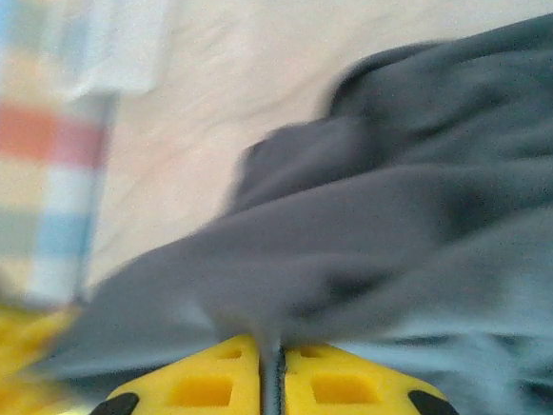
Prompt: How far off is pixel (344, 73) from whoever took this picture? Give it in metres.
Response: ~0.306 m

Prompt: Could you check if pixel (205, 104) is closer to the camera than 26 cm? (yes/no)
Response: No

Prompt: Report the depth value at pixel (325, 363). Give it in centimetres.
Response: ~7.3 cm

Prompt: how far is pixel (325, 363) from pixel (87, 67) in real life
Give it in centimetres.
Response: ~48.3 cm

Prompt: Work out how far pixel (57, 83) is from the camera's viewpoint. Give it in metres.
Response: ~0.600 m

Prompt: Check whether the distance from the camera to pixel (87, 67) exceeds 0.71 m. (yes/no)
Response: No

